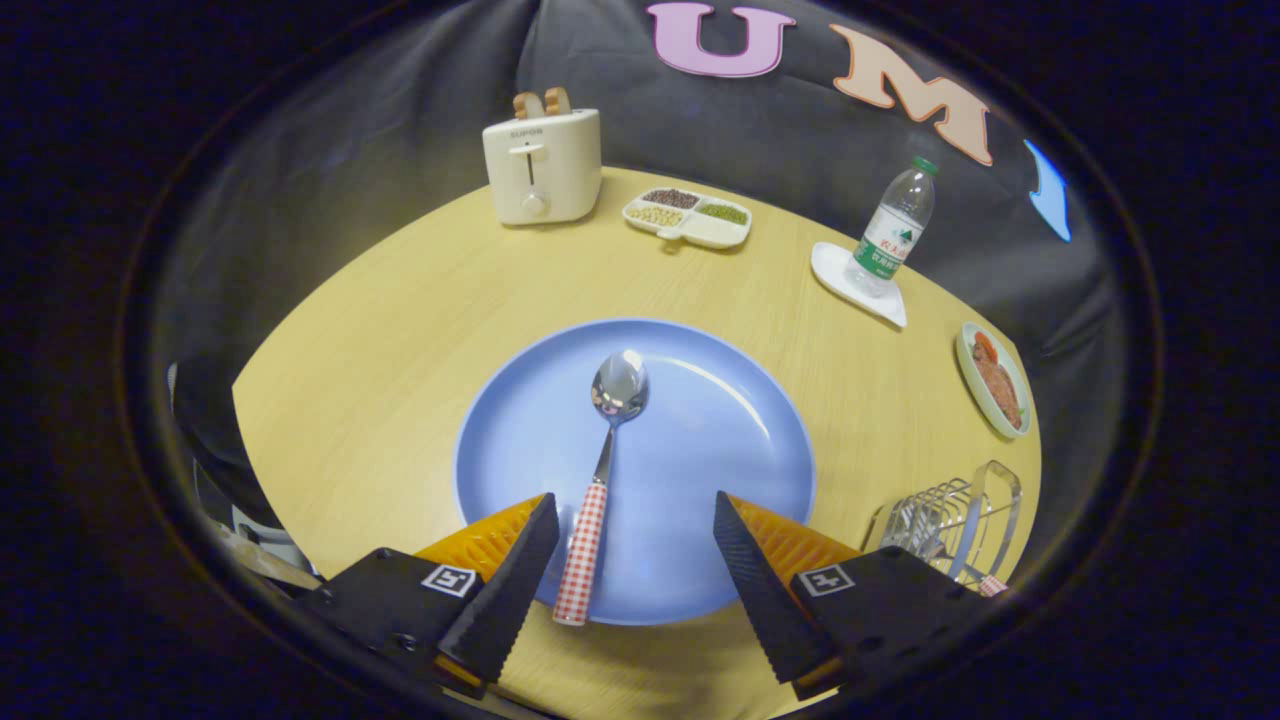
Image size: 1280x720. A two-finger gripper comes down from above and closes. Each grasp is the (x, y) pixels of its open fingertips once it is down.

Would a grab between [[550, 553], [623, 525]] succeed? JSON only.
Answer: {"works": true}

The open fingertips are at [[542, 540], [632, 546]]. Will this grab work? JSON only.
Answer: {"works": true}

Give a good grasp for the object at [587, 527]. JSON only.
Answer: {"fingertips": [[564, 504], [625, 515]]}

